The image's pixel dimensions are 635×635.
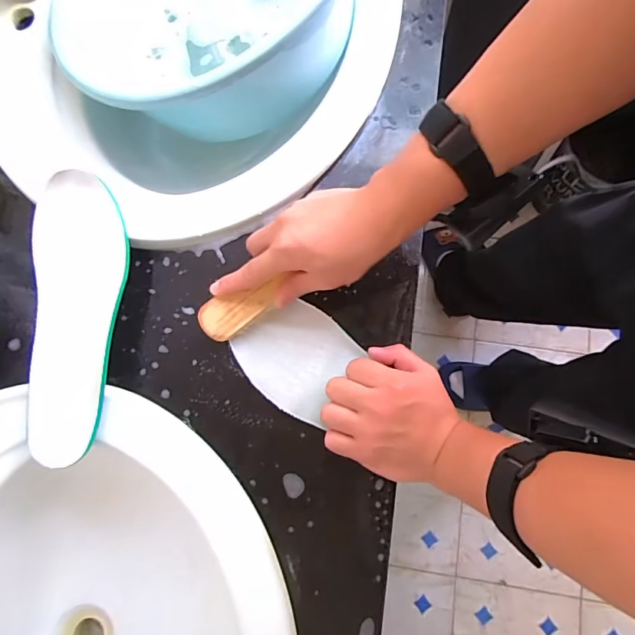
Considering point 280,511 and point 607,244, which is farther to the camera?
point 607,244

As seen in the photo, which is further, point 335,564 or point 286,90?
point 286,90

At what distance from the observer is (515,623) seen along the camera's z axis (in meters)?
1.020

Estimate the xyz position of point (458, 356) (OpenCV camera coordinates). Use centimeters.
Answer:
(38.1, 10.5, 115.8)

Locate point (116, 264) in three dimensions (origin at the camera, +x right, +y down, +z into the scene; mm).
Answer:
(-197, -52, 420)

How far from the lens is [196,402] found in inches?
15.63

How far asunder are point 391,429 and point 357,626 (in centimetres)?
17.1

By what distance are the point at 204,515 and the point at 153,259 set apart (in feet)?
0.807

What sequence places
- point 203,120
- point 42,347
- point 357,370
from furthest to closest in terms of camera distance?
point 203,120 > point 42,347 > point 357,370

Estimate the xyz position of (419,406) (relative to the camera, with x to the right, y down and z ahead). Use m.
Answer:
(0.083, 0.073, 0.352)

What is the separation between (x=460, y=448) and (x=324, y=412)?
0.363 feet

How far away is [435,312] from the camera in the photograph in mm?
1177

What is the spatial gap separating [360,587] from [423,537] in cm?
81.7

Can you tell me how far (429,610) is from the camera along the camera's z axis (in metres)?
1.040

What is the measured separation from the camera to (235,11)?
477mm

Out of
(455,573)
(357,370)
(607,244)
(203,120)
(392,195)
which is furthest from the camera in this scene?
(455,573)

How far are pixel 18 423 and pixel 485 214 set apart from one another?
0.435 meters

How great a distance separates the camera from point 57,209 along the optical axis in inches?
16.30

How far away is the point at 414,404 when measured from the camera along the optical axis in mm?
351

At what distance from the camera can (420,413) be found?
35.1 cm

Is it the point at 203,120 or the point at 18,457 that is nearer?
the point at 18,457

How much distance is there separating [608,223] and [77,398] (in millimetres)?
603

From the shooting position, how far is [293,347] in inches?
15.69
